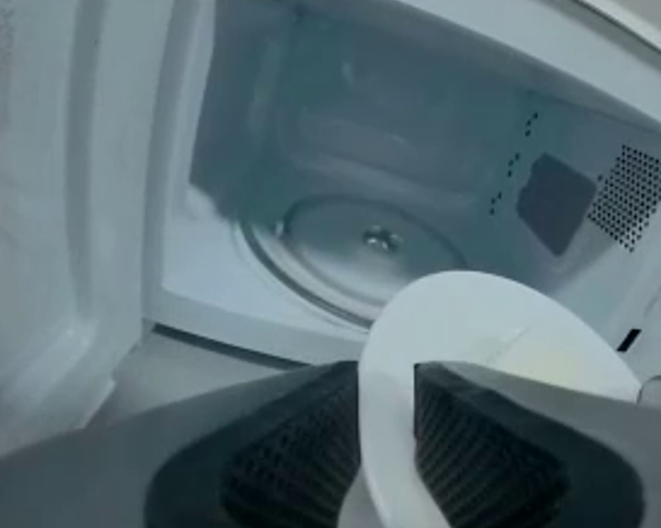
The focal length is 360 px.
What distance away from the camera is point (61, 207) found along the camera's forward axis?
12.1 cm

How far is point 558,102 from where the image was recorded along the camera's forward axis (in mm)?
300

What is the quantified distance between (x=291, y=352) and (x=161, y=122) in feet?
0.481

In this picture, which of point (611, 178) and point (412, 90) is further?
point (412, 90)

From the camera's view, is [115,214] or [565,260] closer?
[115,214]

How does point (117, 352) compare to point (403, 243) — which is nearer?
point (117, 352)

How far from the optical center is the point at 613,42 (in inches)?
4.55

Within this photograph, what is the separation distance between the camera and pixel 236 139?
0.330 meters

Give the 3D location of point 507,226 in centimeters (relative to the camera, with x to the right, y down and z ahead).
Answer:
(19.0, -3.7, 36.5)

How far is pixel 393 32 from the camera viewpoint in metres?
0.324

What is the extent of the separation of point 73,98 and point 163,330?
172 millimetres

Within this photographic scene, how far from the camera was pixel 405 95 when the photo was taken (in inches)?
14.75

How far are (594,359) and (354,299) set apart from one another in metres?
0.146

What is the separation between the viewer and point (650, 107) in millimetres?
129

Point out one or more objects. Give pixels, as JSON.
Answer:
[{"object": "glass turntable", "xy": [342, 238]}]

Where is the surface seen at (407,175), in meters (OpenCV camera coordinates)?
(0.093, -0.107, 0.427)

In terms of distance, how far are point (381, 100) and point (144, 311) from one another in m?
0.318

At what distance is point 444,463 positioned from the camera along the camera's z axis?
9.7 cm
